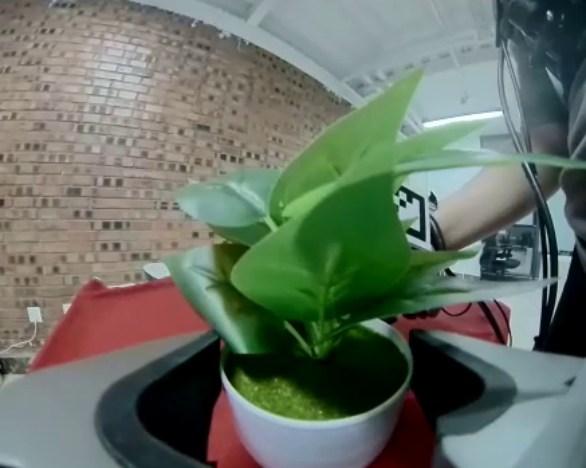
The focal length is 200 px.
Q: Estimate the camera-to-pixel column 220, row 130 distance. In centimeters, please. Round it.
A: The distance between the lens and pixel column 220, row 130 is 153 centimetres.
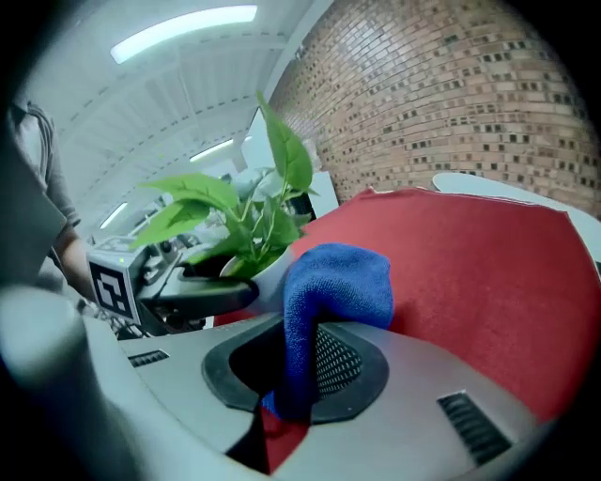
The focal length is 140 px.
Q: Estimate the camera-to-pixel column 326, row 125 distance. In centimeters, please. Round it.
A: The distance between the lens and pixel column 326, row 125 is 159 centimetres.
